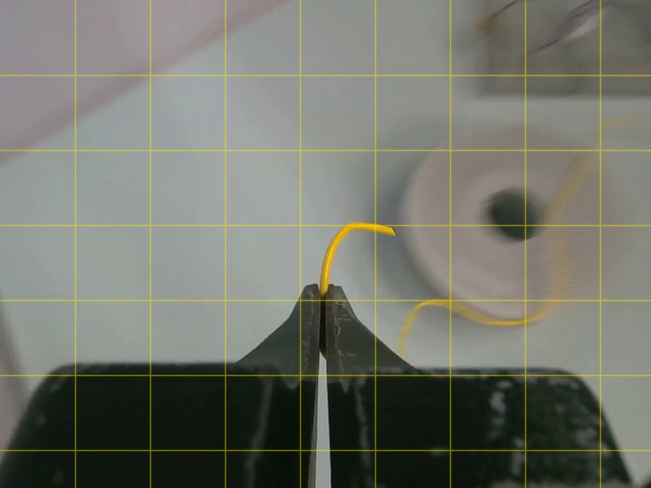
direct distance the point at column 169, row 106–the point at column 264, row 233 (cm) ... 23.3
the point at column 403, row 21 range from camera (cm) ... 53.9
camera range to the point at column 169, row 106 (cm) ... 52.6
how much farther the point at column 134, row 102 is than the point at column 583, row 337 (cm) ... 14.4
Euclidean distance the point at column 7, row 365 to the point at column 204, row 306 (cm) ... 23.8
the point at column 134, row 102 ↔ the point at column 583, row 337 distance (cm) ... 60.6
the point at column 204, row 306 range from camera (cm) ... 43.2
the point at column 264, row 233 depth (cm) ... 45.4
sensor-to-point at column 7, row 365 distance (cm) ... 44.4
